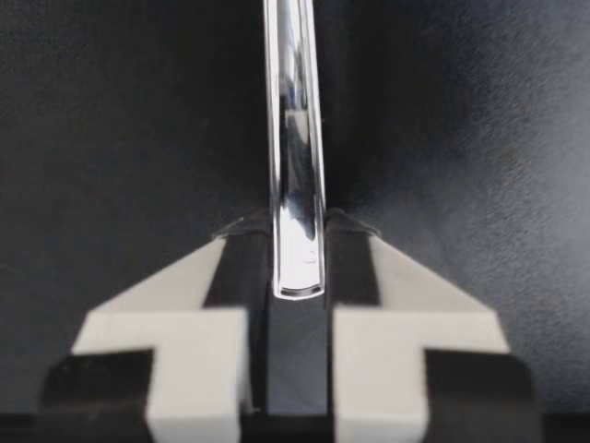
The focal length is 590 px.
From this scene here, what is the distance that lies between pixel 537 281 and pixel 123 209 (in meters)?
0.117

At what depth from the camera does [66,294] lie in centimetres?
18.7

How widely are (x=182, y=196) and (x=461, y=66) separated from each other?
8.0 cm

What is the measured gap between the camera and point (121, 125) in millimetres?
155

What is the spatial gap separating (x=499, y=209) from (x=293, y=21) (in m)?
0.071

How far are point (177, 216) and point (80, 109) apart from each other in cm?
3.8

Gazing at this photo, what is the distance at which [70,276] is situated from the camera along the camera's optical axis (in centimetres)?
18.3

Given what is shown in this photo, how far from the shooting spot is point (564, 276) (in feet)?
0.520

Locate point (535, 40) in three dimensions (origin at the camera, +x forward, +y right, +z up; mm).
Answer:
(130, 54, 42)

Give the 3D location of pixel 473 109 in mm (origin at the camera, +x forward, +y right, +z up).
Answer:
(140, 43, 29)

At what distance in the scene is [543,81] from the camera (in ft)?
0.441

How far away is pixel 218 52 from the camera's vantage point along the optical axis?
0.142m

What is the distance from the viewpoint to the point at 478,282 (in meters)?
0.163

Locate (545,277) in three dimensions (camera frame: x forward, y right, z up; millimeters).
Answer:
(159, 69, -13)

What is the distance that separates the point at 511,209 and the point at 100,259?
11.9 centimetres

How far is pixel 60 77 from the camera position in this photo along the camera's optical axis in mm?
151

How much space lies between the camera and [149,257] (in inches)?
6.87

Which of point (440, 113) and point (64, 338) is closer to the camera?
point (440, 113)

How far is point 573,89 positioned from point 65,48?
0.403 feet

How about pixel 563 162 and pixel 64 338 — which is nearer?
pixel 563 162
